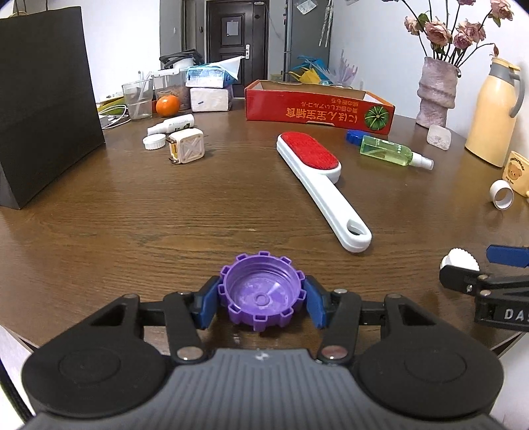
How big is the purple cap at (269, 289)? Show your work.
True size ≈ 4.8 cm
Endpoints: (220, 297), (301, 284)
Size in pixels = √((301 - 220)² + (297 - 284)²) = 82 px
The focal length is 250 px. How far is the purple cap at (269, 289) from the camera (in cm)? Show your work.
Depth = focal length · true size / size in pixels = 250 · 4.8 / 82 = 14.6 cm
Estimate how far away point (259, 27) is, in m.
3.58
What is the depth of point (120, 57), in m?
2.03
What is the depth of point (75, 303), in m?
0.14
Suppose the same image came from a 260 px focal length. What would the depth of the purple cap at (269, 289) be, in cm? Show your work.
Depth = focal length · true size / size in pixels = 260 · 4.8 / 82 = 15.2 cm
